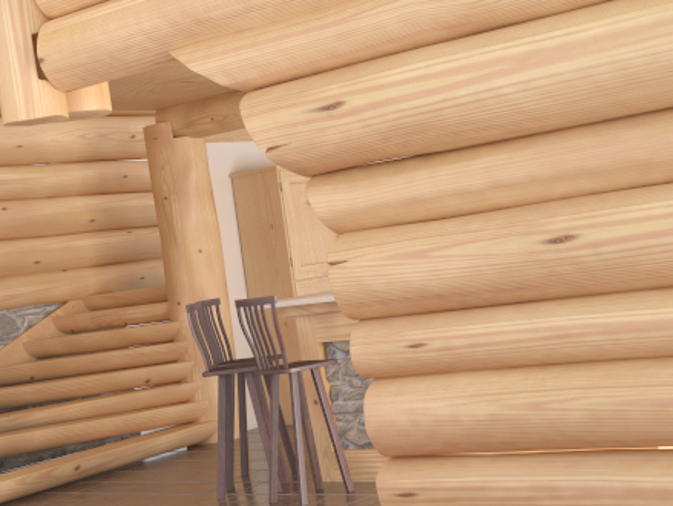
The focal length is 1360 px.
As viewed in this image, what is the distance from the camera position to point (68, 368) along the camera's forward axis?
39.7 ft

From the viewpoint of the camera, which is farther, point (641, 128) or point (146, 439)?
point (146, 439)

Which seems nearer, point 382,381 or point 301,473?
point 382,381

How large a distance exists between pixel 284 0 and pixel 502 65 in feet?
4.62

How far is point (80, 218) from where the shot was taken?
12.9 m

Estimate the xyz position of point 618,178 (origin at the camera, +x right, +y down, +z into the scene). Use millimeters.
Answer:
(1250, -330, 6059)

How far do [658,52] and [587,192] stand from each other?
0.77 m

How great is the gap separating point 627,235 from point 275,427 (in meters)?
3.49

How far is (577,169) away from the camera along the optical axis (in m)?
6.13

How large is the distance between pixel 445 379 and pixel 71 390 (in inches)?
235

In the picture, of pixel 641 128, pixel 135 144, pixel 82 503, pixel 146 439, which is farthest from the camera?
pixel 135 144

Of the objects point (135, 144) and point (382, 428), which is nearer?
point (382, 428)

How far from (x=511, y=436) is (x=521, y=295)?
66 cm

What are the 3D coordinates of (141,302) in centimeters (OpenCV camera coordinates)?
(-183, 47, 1271)

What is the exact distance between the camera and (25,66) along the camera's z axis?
27.0 feet

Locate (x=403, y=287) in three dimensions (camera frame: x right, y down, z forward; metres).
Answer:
(0.33, 0.17, 6.63)

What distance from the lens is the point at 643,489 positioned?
5977 mm

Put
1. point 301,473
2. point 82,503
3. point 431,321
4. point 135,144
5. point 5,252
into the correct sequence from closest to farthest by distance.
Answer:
point 431,321 < point 301,473 < point 82,503 < point 5,252 < point 135,144

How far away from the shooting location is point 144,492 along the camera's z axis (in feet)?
32.3

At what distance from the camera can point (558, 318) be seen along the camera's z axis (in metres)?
6.17

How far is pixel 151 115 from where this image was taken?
550 inches

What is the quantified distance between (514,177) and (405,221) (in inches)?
28.0

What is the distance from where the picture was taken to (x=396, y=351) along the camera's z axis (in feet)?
22.1
